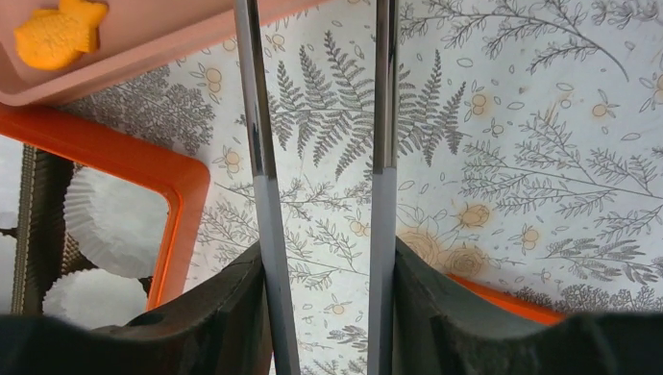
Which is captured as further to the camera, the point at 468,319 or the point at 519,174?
the point at 519,174

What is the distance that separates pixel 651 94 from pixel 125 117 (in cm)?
36.1

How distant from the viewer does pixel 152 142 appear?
1.018 feet

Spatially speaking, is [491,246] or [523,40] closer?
[523,40]

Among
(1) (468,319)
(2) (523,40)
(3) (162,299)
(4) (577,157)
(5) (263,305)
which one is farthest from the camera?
(3) (162,299)

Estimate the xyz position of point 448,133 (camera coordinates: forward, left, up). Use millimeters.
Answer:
(286, -80, 37)

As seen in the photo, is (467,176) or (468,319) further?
(467,176)

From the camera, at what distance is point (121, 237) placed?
0.33 meters

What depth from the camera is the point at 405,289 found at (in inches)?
3.74

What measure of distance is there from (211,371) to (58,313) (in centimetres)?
36.7

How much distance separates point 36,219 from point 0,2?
0.15 m

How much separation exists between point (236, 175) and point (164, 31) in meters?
0.11

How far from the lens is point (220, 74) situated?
287 mm

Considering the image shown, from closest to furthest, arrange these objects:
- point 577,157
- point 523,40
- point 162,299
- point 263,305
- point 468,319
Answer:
point 468,319, point 263,305, point 523,40, point 577,157, point 162,299

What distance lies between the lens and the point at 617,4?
0.25 metres

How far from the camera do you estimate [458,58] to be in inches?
10.58

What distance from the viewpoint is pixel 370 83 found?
0.917 ft

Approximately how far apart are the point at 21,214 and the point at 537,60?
0.36 meters

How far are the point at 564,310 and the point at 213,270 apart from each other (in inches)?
11.12

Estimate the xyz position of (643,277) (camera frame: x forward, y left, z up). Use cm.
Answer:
(30.8, -23.4, -6.7)

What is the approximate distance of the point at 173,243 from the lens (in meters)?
0.28

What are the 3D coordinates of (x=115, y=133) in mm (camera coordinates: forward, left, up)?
(305, 159, 40)

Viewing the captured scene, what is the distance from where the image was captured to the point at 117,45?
26.9 cm
